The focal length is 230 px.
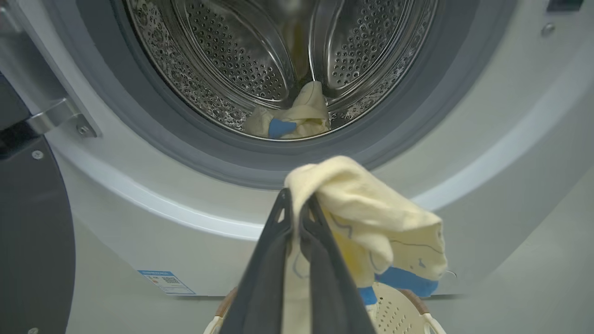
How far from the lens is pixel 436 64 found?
0.180 m

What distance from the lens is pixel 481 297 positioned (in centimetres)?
41.3

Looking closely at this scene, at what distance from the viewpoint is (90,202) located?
24.6 cm

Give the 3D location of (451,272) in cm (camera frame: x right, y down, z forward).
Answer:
(25.0, 18.1, 36.2)

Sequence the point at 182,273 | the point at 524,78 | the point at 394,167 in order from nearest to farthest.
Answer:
the point at 524,78, the point at 394,167, the point at 182,273

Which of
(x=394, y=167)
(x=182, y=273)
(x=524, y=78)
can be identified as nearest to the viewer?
(x=524, y=78)

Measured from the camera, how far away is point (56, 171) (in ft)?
0.616

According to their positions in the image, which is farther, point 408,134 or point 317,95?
point 317,95

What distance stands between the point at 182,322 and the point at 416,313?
42.0cm

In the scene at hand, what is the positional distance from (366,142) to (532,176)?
0.174m

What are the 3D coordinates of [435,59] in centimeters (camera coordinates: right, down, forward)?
(11.1, -8.3, 18.0)

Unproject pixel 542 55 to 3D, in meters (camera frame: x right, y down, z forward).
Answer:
(0.184, -0.080, 0.160)

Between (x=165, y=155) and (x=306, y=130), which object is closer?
(x=165, y=155)

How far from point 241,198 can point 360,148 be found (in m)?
0.149

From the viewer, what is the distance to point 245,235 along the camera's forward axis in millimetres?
290

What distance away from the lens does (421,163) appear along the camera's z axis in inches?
9.18

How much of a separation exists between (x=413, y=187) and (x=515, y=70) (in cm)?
13.6

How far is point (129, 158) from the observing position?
0.769ft

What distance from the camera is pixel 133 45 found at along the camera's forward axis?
0.213 metres

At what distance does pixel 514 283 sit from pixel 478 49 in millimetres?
509

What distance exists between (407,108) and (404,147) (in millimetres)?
40

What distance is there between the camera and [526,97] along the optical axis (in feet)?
0.584

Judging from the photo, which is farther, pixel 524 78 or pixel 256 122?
pixel 256 122
